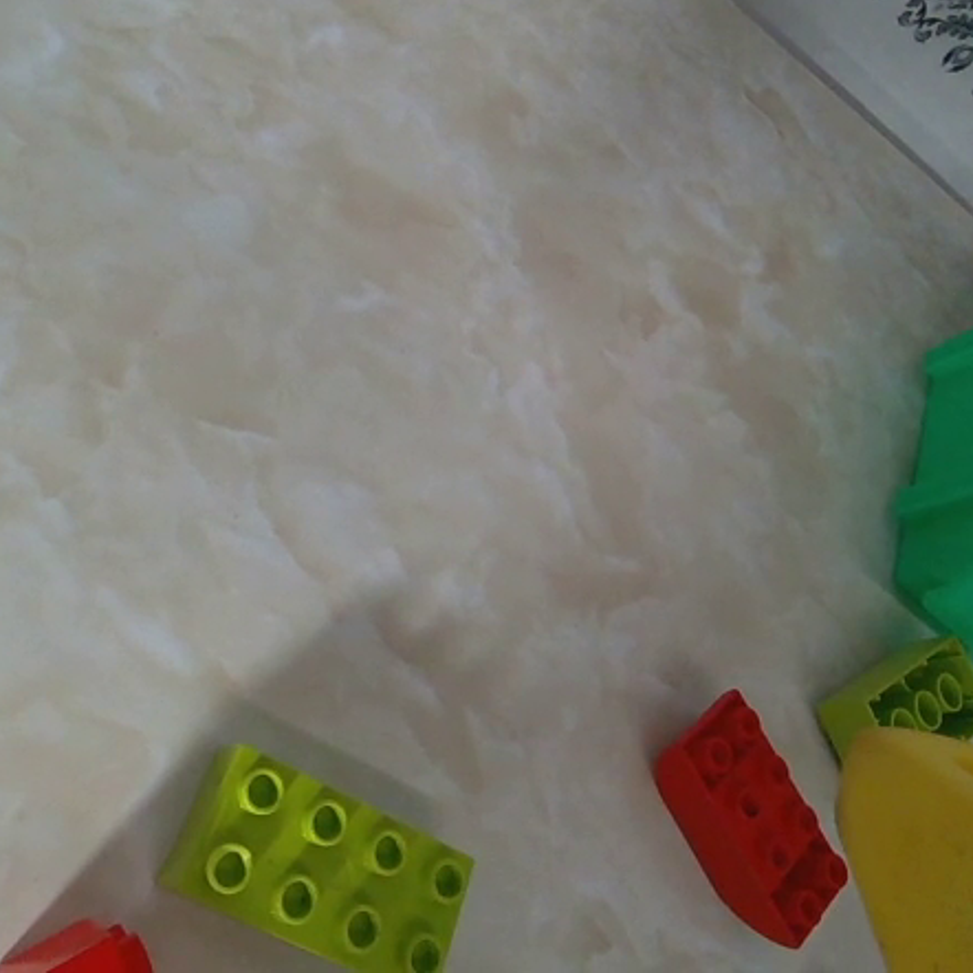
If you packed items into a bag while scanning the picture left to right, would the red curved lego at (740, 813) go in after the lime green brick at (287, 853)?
Yes.

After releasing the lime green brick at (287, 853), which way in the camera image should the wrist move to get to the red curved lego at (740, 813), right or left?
Right.

